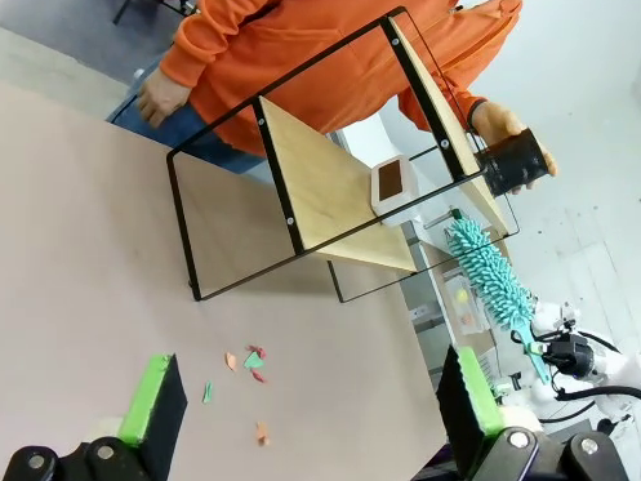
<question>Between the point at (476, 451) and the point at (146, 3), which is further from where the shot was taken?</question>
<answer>the point at (146, 3)</answer>
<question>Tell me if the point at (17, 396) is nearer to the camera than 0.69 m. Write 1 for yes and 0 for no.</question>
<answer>1</answer>
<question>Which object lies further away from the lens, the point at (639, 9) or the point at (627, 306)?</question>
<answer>the point at (627, 306)</answer>
